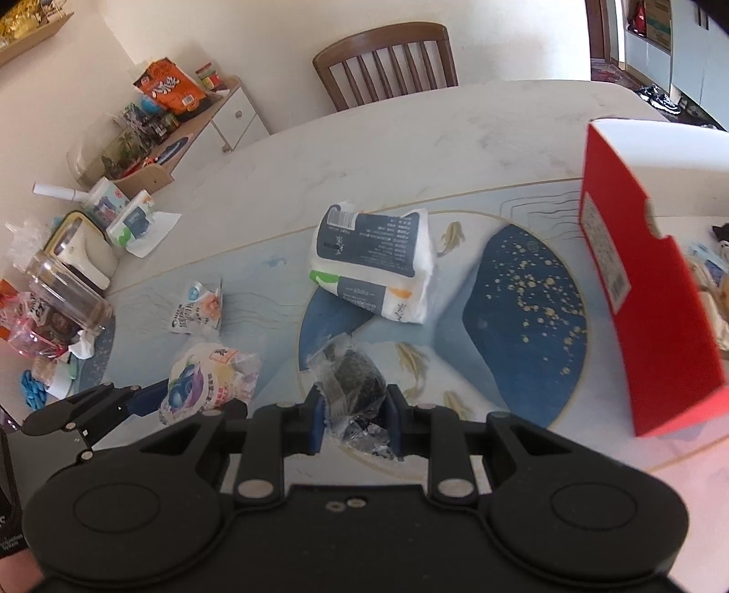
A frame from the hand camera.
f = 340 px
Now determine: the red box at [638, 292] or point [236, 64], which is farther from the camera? Point [236, 64].
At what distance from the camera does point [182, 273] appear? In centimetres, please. 43.3 cm.
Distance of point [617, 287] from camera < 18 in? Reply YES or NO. YES.
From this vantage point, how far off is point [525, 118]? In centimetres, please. 36.6 cm.
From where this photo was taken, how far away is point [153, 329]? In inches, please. 15.5 in.
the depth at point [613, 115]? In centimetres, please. 32.1 cm.
